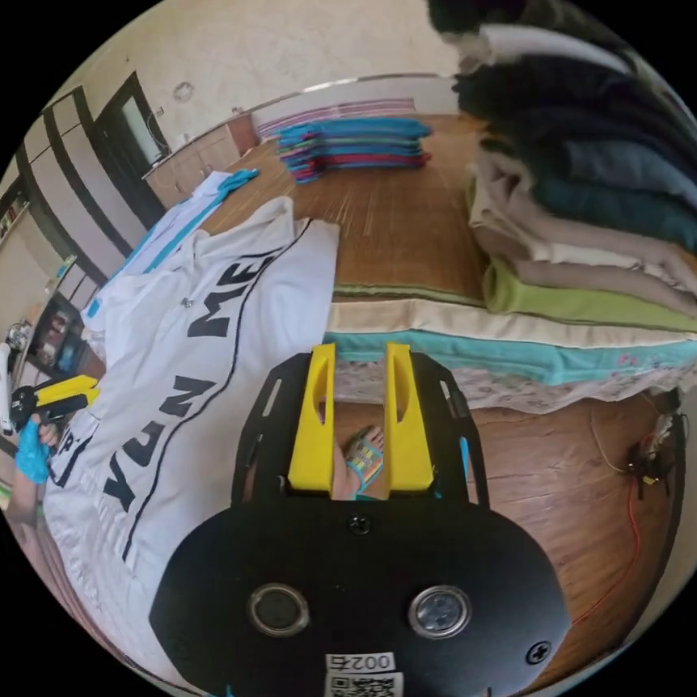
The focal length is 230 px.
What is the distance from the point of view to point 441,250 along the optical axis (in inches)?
12.76

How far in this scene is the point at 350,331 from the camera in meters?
0.283

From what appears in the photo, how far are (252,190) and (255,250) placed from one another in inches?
21.80

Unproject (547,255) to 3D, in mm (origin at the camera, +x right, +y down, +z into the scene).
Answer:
(227, -107, 184)

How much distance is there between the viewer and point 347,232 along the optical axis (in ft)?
1.273

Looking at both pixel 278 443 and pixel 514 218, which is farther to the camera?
pixel 514 218

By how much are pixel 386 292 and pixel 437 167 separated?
0.570m

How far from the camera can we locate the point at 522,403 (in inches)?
17.32

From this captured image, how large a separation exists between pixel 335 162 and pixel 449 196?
432 millimetres

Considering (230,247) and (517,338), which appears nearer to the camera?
(517,338)

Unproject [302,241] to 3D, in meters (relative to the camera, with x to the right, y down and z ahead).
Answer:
(-0.074, -0.170, 0.333)

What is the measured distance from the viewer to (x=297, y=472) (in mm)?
62

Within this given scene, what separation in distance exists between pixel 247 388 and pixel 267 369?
3.3cm

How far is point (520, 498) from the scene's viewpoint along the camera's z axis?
1.996 ft

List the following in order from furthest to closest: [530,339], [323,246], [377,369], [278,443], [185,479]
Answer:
[377,369], [323,246], [530,339], [185,479], [278,443]

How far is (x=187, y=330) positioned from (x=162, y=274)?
0.328m

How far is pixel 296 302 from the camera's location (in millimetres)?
288

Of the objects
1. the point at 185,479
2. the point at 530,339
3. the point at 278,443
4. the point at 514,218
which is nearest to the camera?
the point at 278,443

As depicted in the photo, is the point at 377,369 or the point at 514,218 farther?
the point at 377,369

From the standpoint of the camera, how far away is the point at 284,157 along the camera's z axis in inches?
20.50

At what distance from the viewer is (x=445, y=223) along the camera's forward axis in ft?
1.179

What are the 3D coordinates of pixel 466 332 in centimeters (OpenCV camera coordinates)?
(14.8, -2.0, 25.9)

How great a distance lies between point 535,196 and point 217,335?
395mm
